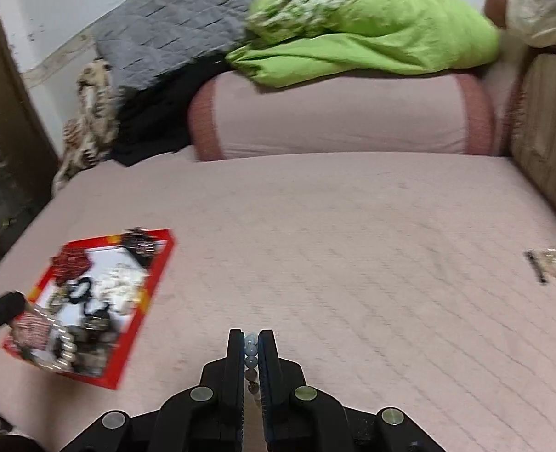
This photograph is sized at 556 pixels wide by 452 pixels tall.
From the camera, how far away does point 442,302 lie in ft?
0.95

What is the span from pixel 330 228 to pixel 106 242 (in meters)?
0.40

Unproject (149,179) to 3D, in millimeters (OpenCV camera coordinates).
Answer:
(-327, -128, 669)

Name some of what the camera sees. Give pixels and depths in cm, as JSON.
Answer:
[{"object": "tray", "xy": [134, 328], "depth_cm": 30.1}]

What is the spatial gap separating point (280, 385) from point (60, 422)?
0.35m

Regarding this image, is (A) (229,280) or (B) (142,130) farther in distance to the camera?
(B) (142,130)

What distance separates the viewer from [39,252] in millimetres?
516

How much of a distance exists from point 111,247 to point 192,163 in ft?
1.14

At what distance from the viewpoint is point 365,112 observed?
23.66 inches

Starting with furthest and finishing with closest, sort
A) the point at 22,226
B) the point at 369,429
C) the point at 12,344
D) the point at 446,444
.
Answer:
the point at 22,226 → the point at 12,344 → the point at 446,444 → the point at 369,429

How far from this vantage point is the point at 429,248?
0.36 meters

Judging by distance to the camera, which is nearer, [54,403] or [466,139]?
[54,403]

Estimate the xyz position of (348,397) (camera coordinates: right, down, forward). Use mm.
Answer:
(71, 158, 226)

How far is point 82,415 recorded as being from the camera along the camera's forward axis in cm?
21.5

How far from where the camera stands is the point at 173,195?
587 mm

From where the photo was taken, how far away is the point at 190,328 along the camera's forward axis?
314 mm

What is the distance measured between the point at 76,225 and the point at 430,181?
0.80 meters

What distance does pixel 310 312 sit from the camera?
0.31m
